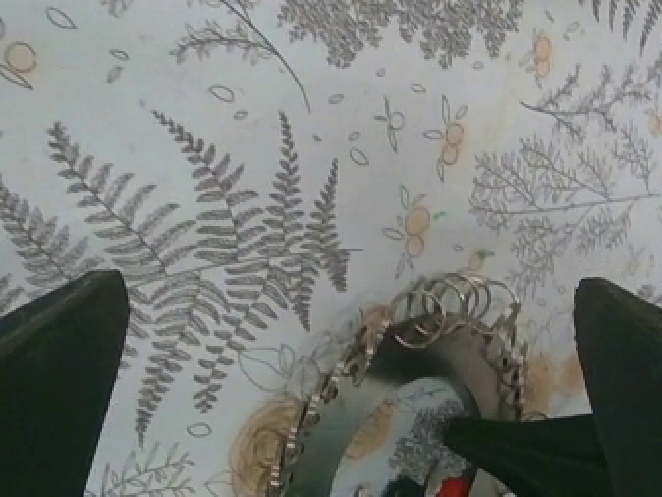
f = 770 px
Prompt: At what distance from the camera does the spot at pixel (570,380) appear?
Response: 39.5 cm

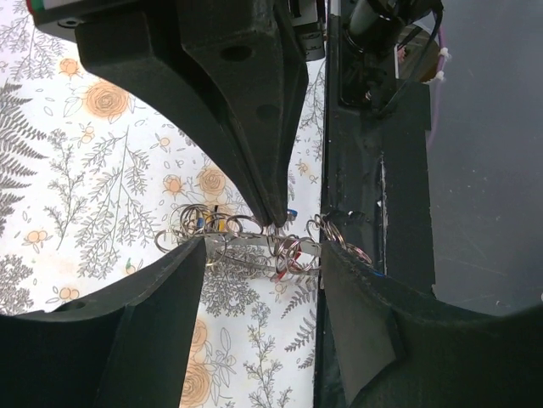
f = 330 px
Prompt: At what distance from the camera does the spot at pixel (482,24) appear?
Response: 45.1 cm

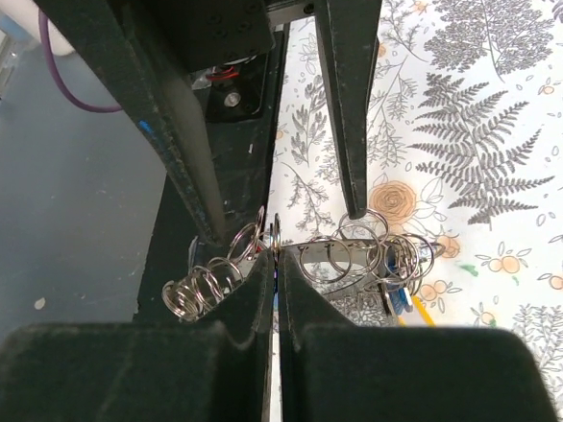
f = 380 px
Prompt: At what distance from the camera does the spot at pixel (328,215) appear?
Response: 33.3 cm

